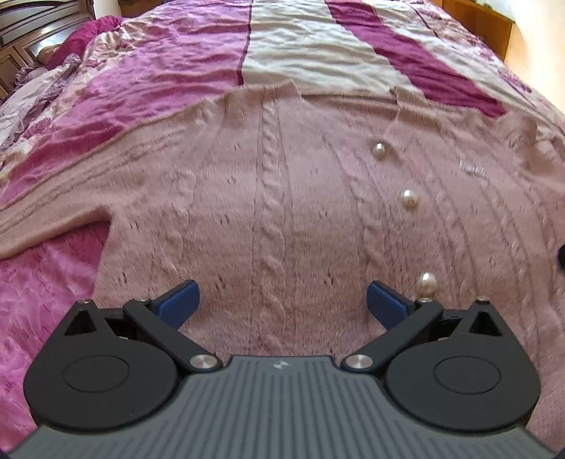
Operator: Seen from the camera, which is farther off, the spot at [144, 111] or the spot at [499, 201]?
Robot: spot at [144, 111]
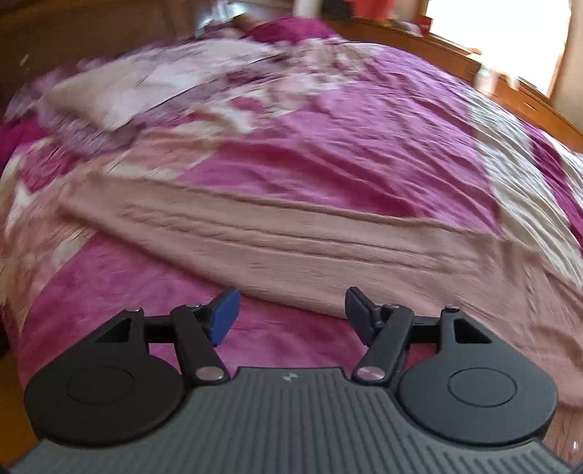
Operator: Seen from the camera, which is farther off, the spot at [481, 49] or the spot at [243, 71]?
Robot: spot at [481, 49]
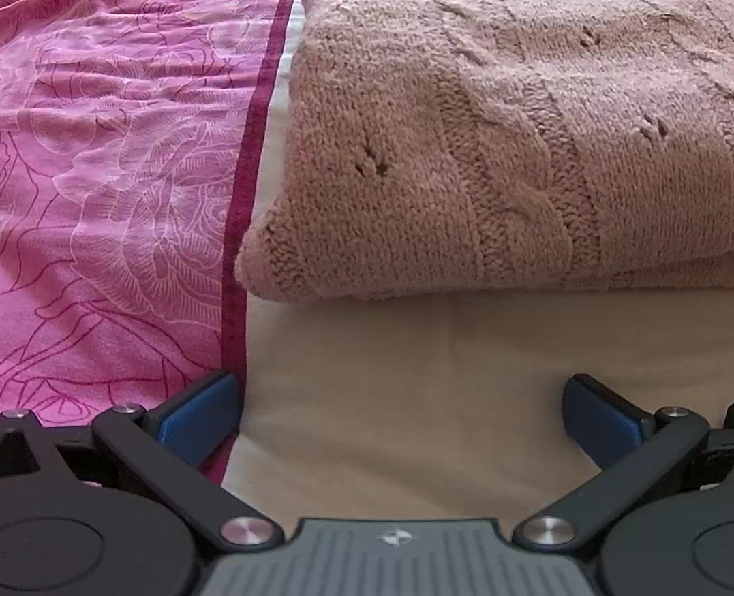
Operator: Seen from the camera, which is farther off, the spot at [58, 330] or the spot at [246, 121]?
Robot: spot at [246, 121]
